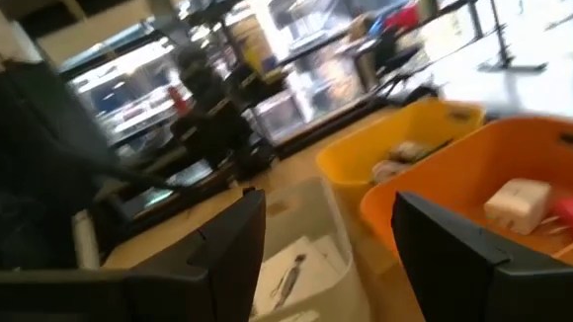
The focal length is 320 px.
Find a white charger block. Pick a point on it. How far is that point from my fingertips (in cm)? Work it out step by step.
Where the fingertips would meet: pixel (333, 201), depth ≈ 10.9 cm
White charger block: pixel (517, 207), depth ≈ 29.4 cm
Forward = object depth - fingertip depth = 29.4 - 10.9 = 18.5 cm
Right of the fingertips ≈ 18.8 cm
Down from the fingertips ≈ 3.8 cm
Distance = √(forward² + right² + down²) = √(18.5² + 18.8² + 3.8²) = 26.6 cm
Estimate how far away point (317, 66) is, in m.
3.469
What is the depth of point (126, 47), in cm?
315.6
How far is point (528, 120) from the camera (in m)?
0.327
